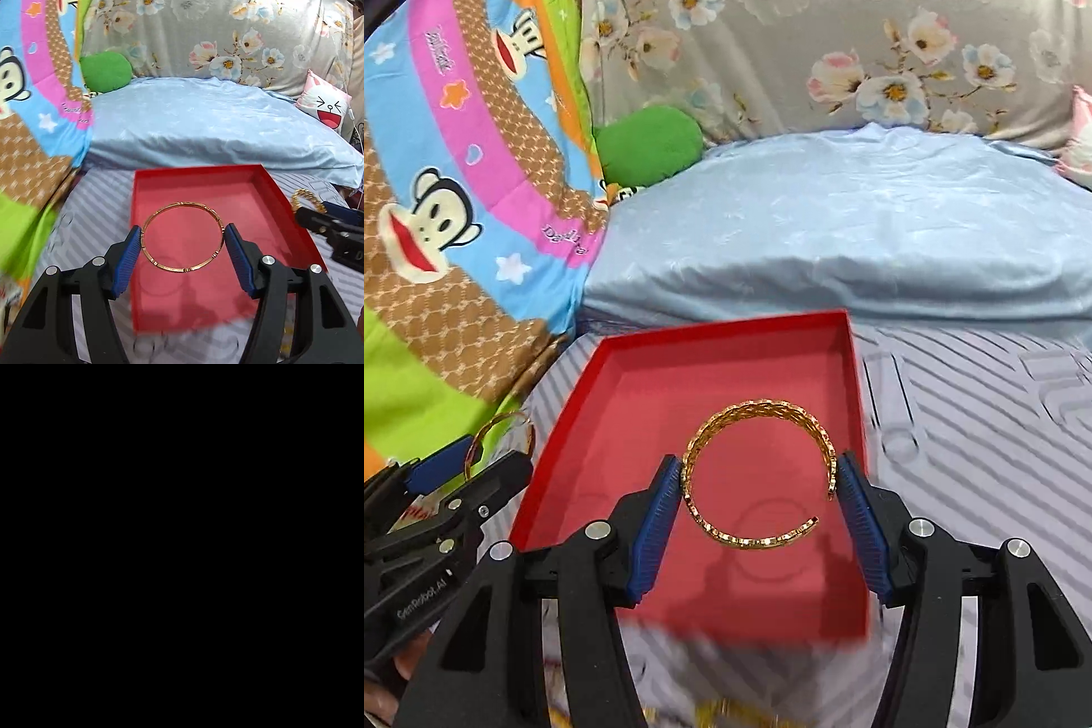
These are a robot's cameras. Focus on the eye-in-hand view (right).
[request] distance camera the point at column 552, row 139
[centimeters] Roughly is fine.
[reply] 58 cm or so.
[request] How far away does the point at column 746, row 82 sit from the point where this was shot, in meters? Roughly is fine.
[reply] Roughly 0.80 m.
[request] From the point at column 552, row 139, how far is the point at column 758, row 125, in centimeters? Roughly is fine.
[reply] 65 cm or so.
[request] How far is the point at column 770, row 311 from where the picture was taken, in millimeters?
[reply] Depth: 440 mm.
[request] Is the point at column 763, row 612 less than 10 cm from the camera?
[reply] no
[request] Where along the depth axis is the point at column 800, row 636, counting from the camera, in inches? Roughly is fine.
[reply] It's 6 in away.
